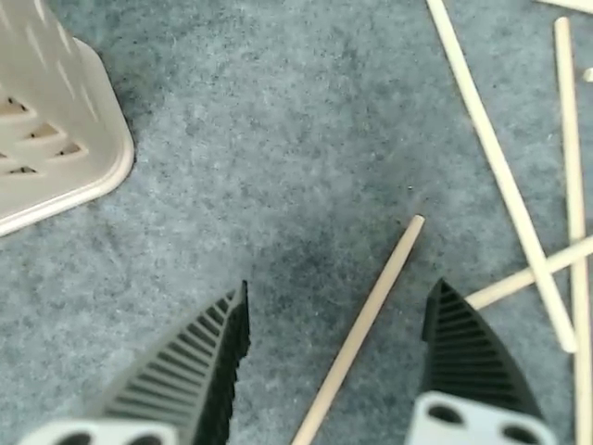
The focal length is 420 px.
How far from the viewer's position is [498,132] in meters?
0.160

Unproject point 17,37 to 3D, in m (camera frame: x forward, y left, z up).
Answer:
(0.094, 0.062, 0.042)

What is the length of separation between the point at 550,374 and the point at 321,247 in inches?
3.66

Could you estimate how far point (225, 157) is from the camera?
0.161 metres

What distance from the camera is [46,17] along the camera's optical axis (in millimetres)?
126

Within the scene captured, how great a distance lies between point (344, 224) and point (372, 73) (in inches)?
2.40

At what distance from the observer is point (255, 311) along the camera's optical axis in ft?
0.502

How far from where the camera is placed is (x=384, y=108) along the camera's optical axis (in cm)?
16.3

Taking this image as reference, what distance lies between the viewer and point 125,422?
76mm

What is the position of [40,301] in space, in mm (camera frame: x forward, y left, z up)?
(154, 93, -29)

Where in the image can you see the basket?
(51,130)

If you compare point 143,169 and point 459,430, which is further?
point 143,169

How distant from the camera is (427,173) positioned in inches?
6.26

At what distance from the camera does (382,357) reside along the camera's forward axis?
5.92 inches

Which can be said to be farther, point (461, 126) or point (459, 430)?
point (461, 126)

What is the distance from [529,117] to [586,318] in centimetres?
7.7

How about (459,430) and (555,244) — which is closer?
(459,430)

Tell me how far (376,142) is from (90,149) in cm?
10.1

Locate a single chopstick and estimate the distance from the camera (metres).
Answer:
(366, 320), 0.148 metres
